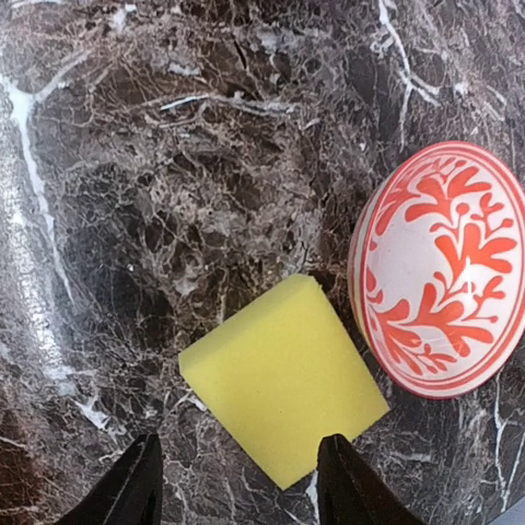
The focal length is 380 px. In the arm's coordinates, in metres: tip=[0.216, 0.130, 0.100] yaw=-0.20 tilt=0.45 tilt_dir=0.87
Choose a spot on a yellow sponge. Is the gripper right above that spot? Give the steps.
Yellow sponge: at (282, 377)
Where the gripper would land: (209, 379)
Gap right in the picture ~ 0.032 m
Gap up in the picture ~ -0.001 m
Picture right, in the arm's axes = (cos(yaw), sin(yaw)) = (cos(-0.20), sin(-0.20)) = (0.980, -0.199)
Picture up, in the arm's axes = (-sin(yaw), cos(yaw)) = (0.199, 0.980)
Move = gap right * picture right + gap up * picture up = 0.032 * (0.980, -0.199) + (-0.001) * (0.199, 0.980) = (0.031, -0.007) m
New position = tip + move = (0.216, 0.130) + (0.031, -0.007) = (0.247, 0.123) m
Distance to move = sqrt(0.031**2 + (-0.007)**2) = 0.032 m
Lined up (within 0.02 m)? 0.032 >= 0.02, so no
